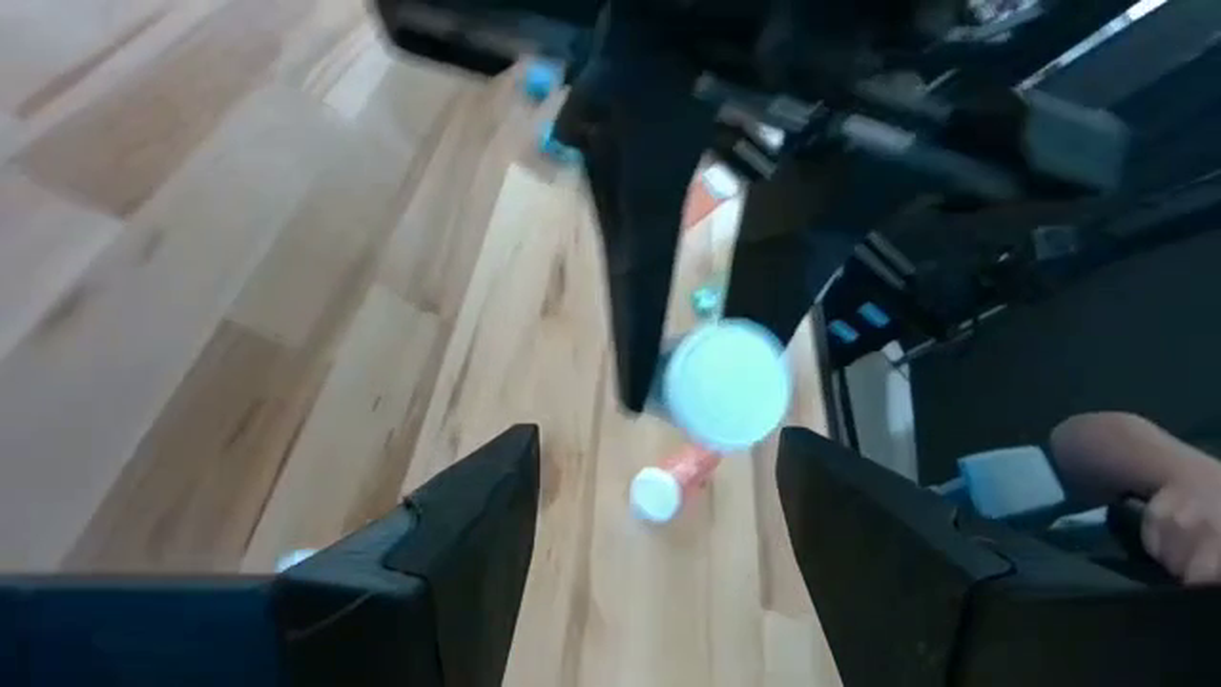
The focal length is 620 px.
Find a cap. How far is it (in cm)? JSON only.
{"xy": [727, 382], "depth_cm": 12.4}
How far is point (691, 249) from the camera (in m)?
0.489
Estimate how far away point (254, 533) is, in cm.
21.0
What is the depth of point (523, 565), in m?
0.093
